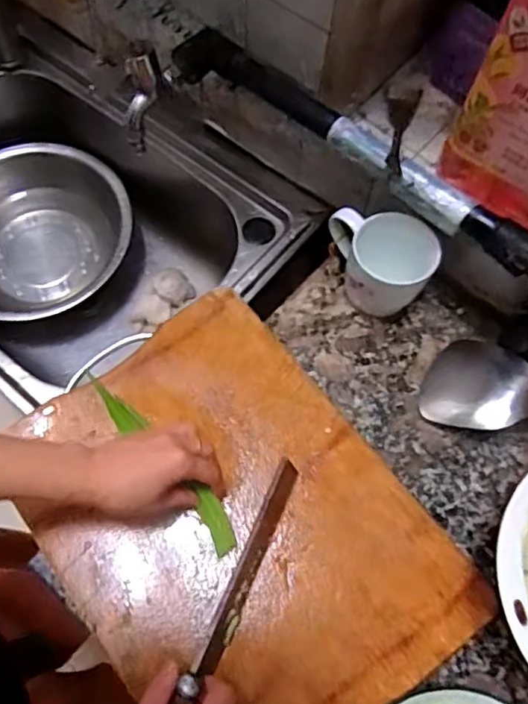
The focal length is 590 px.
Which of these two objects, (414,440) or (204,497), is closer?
(204,497)

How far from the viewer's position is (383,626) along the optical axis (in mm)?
496

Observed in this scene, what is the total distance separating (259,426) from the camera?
55.8 centimetres

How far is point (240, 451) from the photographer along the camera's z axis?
0.550 meters

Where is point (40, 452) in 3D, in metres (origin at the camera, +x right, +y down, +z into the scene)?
(-0.166, 0.075, 0.423)

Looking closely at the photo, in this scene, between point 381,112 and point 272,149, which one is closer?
point 381,112

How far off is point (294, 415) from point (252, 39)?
358 mm

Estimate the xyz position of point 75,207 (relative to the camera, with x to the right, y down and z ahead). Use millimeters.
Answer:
(-280, -213, 869)

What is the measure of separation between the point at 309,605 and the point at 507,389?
27.0 cm

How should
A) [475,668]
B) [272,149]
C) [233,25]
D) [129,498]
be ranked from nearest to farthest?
[129,498] → [475,668] → [233,25] → [272,149]

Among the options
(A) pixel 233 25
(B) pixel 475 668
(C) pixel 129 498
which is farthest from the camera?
(A) pixel 233 25

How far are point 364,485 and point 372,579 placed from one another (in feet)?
0.263

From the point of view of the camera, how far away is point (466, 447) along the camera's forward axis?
22.66 inches

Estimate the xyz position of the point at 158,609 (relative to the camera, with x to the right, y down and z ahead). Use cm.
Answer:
(-9.0, 22.1, 48.8)

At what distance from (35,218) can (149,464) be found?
55.8 cm

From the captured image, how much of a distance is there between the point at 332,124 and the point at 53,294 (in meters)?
0.469

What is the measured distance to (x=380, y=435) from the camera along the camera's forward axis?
0.581 meters

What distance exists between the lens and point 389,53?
0.551m

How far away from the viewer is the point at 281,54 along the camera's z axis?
1.932 feet

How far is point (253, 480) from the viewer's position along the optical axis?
53.8 cm

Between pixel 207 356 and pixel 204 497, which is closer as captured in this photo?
pixel 204 497

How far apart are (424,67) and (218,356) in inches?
13.18

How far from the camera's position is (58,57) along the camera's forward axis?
75.9 centimetres
